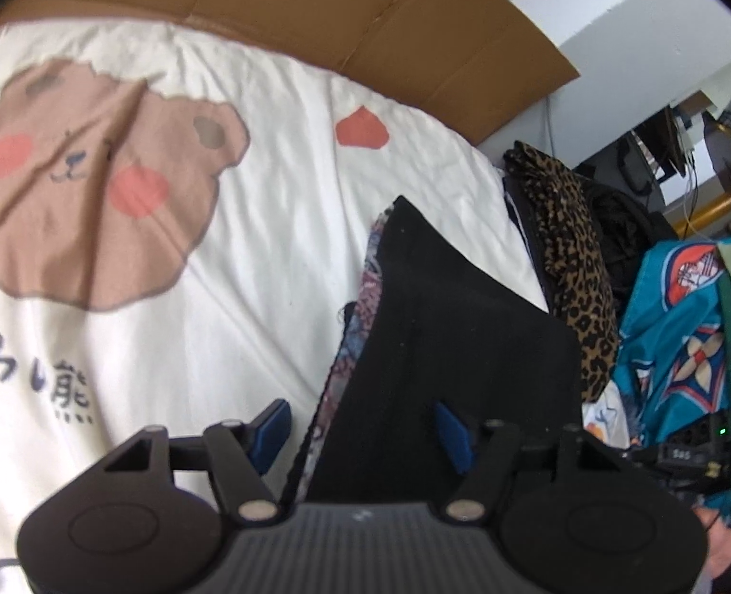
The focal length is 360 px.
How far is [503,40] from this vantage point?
315 mm

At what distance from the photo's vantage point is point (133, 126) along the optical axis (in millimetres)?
174

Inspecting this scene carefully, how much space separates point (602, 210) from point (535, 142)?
19.8 centimetres

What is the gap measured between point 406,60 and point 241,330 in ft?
1.254

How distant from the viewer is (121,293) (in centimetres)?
13.7

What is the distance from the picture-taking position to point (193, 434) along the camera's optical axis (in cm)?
13.3

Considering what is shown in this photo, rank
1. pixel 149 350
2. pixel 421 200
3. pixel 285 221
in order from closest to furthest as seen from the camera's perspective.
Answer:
pixel 149 350, pixel 285 221, pixel 421 200

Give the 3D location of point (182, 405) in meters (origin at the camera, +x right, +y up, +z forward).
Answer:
(-0.081, -0.047, 0.136)

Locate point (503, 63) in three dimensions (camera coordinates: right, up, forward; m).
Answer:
(0.170, 0.293, 0.345)

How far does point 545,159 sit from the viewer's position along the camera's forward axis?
45.7cm

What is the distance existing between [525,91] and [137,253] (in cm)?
46.8

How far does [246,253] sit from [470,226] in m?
0.247

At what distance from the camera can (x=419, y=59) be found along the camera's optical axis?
1.185ft

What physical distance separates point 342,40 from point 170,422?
1.388 ft

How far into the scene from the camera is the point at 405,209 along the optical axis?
0.250 meters

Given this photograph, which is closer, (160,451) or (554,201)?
(160,451)

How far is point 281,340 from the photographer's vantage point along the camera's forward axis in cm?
18.0

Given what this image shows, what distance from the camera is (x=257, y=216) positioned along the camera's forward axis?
0.671 feet

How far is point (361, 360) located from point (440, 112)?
412mm

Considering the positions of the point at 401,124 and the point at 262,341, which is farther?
the point at 401,124

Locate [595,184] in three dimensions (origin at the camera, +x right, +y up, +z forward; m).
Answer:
(0.431, 0.220, 0.541)

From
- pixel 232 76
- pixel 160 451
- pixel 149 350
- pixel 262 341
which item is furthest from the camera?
pixel 232 76
